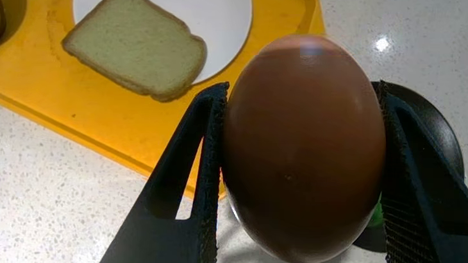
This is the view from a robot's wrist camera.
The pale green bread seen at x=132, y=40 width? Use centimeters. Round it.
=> Approx. 13 centimeters
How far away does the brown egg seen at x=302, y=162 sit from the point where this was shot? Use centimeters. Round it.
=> Approx. 9 centimeters
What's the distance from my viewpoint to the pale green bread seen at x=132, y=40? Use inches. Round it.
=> Approx. 18 inches
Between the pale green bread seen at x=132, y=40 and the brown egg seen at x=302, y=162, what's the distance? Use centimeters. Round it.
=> Approx. 41 centimeters
